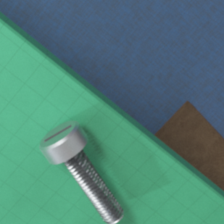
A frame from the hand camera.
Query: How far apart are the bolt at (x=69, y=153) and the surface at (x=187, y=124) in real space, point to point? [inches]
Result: Straight line: 29.8 inches.
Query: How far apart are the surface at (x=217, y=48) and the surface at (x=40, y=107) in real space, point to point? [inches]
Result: Straight line: 32.7 inches.
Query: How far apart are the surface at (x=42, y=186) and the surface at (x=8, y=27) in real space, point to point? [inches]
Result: Straight line: 5.6 inches.
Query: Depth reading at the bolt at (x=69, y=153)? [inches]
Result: It's 12.8 inches away.
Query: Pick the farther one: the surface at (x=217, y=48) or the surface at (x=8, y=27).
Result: I'd go with the surface at (x=217, y=48).
